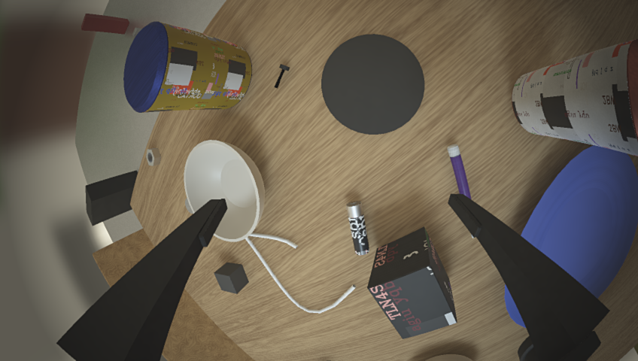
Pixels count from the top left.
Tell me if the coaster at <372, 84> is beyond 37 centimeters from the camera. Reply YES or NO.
NO

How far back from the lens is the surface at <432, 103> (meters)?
approximately 0.164 meters

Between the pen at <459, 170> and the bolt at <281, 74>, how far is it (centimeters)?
approximately 17.6 centimeters

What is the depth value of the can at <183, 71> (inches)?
approximately 5.2 inches

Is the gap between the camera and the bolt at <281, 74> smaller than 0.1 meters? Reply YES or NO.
NO

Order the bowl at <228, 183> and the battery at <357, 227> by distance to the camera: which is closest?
the battery

